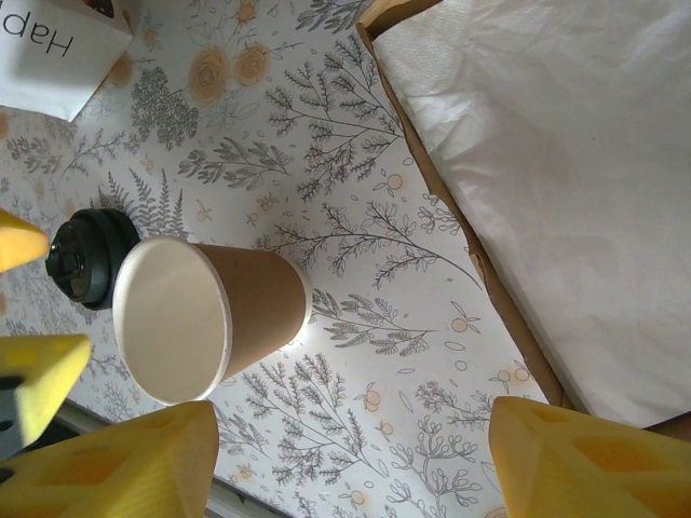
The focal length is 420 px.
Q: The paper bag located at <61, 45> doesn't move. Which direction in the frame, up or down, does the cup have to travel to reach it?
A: Up.
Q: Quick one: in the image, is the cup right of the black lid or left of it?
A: Right.
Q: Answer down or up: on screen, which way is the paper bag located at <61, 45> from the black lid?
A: Up.
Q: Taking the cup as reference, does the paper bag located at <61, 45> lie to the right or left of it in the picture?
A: Left.
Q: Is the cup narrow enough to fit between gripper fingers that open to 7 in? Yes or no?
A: Yes.
